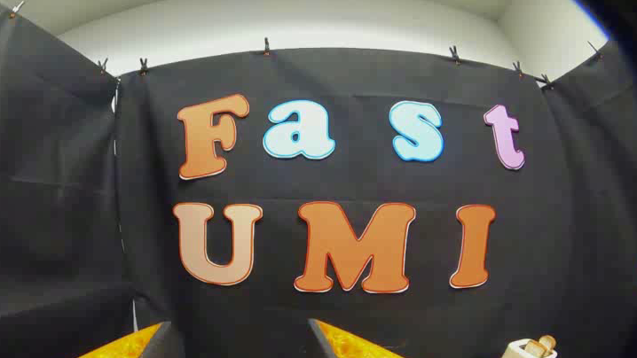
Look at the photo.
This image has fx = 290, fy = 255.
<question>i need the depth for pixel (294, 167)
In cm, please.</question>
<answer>That's 81.6 centimetres.</answer>
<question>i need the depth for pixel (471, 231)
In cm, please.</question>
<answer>That's 78.8 centimetres.</answer>
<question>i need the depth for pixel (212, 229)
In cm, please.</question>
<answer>That's 77.1 centimetres.</answer>
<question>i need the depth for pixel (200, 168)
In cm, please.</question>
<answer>That's 81.0 centimetres.</answer>
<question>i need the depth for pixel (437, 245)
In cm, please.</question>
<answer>That's 77.6 centimetres.</answer>
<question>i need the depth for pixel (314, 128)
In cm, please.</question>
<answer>That's 84.7 centimetres.</answer>
